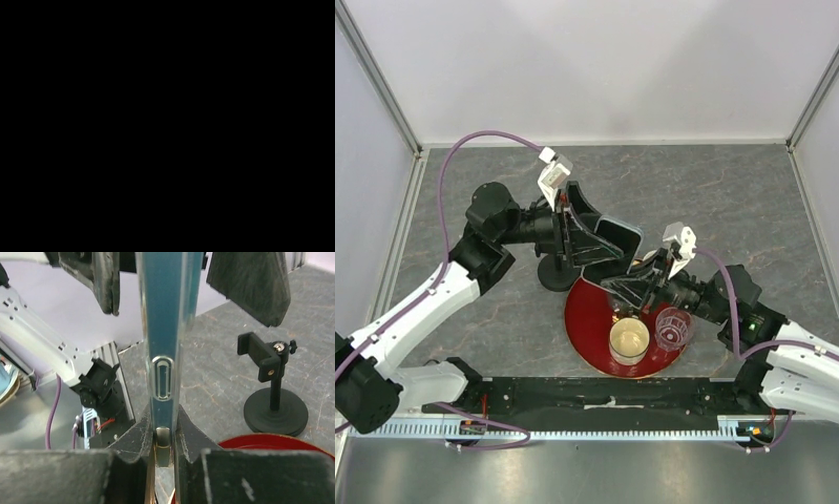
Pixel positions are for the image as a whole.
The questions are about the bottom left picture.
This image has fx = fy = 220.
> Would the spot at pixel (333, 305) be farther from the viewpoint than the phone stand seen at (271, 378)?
yes
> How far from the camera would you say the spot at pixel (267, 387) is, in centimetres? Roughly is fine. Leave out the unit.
45
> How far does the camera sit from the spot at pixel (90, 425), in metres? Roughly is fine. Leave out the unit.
0.55
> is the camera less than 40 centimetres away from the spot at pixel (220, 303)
no
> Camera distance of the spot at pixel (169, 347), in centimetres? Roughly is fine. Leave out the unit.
6
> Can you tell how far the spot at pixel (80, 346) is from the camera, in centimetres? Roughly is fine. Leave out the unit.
76
